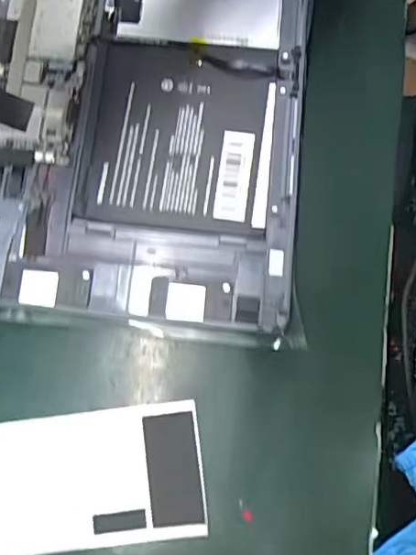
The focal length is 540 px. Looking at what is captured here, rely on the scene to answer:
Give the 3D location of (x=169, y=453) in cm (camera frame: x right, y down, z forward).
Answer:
(-1.8, 8.2, 25.9)

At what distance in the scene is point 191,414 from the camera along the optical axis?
0.261 meters

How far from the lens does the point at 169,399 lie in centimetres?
26.2

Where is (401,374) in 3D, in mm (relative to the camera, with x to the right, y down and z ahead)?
(130, 64, 373)

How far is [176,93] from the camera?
261 millimetres

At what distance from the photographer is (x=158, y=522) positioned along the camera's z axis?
0.253m

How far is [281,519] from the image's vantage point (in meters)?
0.253

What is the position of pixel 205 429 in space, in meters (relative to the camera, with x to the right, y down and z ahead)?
(-0.001, 0.071, 0.261)

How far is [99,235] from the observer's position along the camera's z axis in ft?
0.826

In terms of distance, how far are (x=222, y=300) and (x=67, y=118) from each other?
117 mm

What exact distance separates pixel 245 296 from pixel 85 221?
82 mm

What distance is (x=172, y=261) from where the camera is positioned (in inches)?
9.83

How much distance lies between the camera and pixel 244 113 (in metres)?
0.260

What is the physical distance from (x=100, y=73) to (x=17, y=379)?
6.15 inches

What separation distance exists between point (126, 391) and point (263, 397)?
65mm

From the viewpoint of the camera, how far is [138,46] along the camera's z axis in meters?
0.266

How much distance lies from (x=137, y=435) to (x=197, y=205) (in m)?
0.112
